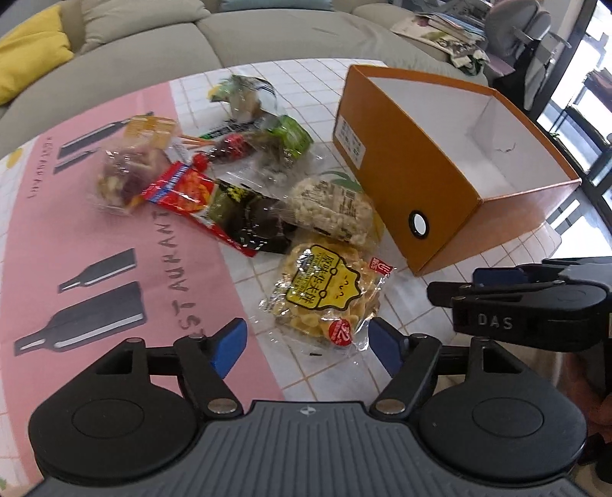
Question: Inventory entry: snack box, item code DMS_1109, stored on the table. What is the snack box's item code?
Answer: The item code is DMS_1109.

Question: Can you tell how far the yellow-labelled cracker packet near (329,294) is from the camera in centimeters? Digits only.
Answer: 21.5

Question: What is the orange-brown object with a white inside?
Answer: An open box

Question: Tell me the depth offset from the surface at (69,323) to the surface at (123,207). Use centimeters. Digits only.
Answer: 5.3

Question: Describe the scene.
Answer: Several packaged snacks lie on a table covered with a pink and white cloth, next to an open orange-brown box. Black gripper parts with blue pads reach in from the bottom and the right. A light-coloured sofa with cushions is in the background.

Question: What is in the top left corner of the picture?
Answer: It is a yellow cushion on the sofa.

